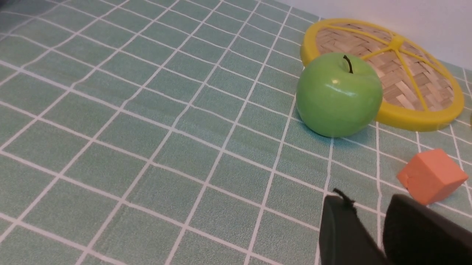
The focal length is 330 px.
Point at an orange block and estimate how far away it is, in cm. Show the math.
Pixel: (431, 176)
Edge pixels: (410, 195), (450, 158)
Size in the image = √((450 − 410)² + (195 − 158)²) = 54 px
True size ≈ 4.8 cm
Distance from the camera = focal length × true size ÷ size in the image = 330 × 4.8 ÷ 54 = 29.3 cm
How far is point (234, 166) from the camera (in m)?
0.276
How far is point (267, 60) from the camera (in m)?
0.404
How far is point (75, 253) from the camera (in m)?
0.199
